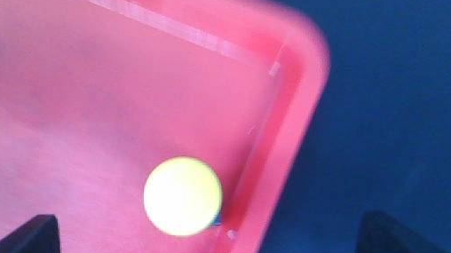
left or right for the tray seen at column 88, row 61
left
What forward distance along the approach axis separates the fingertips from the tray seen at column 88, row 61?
23.3 cm
